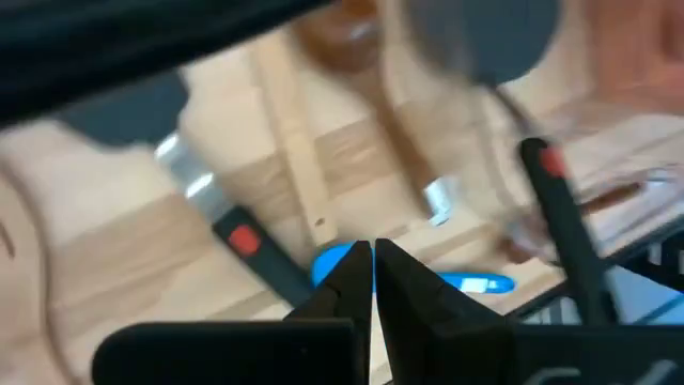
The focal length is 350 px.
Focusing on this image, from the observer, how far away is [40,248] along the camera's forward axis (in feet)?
0.638

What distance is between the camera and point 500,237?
0.312 meters

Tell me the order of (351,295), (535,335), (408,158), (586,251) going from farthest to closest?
1. (408,158)
2. (586,251)
3. (351,295)
4. (535,335)

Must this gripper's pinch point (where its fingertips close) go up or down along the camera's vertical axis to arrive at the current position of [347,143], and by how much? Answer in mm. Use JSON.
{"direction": "up", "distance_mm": 55}

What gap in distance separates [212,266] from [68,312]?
0.087m

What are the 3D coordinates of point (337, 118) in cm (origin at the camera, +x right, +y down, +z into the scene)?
(-0.5, -5.2, 23.4)

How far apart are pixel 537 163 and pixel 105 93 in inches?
9.32

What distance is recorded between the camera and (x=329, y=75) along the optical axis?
22.4 cm

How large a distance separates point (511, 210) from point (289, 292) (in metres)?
0.207

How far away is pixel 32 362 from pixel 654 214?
56.3cm

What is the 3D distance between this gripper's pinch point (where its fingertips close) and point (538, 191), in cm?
13.1

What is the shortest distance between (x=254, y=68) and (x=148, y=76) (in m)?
0.058

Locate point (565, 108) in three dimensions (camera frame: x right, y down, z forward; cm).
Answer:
(19.2, -7.5, 29.6)

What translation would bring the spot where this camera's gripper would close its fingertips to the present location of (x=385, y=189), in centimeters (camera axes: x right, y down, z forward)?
(2.1, -2.4, 15.1)

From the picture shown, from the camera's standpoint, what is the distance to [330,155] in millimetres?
239

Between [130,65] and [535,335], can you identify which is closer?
[535,335]

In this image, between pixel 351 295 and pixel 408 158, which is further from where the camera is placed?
pixel 408 158

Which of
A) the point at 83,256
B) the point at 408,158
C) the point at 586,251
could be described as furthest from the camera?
the point at 408,158

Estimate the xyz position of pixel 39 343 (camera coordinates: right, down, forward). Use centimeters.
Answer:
(-18.6, 9.0, 20.8)

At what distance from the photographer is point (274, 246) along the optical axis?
0.223m

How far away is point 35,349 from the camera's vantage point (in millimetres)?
209

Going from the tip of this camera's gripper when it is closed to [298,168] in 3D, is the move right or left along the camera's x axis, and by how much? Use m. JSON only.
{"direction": "left", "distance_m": 0.041}

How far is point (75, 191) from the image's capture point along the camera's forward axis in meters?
0.196

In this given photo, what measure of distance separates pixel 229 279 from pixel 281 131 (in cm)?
10.9

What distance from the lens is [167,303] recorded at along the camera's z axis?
9.04 inches

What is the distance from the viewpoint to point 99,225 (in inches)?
8.04

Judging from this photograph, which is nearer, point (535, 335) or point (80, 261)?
point (535, 335)
